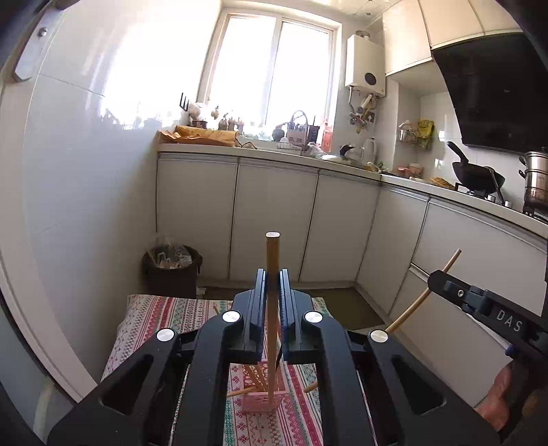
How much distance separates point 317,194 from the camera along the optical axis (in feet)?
3.524

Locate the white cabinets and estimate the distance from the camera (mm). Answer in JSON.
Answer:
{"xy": [274, 220], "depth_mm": 1072}

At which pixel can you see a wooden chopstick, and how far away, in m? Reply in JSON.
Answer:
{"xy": [272, 274], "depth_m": 0.112}

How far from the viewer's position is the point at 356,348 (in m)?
0.066

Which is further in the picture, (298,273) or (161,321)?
(298,273)

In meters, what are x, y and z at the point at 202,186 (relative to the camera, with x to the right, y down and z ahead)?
(-0.340, -0.183, 0.958)

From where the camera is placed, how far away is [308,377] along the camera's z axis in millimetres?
381

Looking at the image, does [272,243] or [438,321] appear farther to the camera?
[438,321]

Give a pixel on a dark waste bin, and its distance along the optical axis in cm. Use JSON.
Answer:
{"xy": [171, 271], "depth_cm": 76.8}

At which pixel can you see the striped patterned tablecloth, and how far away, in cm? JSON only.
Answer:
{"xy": [164, 319], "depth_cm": 46.8}

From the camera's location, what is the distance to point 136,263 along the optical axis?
0.737 metres

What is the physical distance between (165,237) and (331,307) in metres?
0.988

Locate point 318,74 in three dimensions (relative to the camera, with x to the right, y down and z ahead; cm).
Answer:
(38.9, -130.8, 148.3)

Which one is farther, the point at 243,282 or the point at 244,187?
the point at 243,282

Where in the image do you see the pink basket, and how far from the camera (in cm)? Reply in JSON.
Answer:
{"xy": [262, 395], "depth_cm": 24.8}

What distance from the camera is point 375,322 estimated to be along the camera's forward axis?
3.314ft

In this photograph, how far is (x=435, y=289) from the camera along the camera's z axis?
0.135m

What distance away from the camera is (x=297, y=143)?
145.3 cm

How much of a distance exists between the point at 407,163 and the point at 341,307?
46.43 inches

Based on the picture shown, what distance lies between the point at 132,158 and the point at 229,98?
1133mm

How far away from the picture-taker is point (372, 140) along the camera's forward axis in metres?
1.469

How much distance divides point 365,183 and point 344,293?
27.85 inches
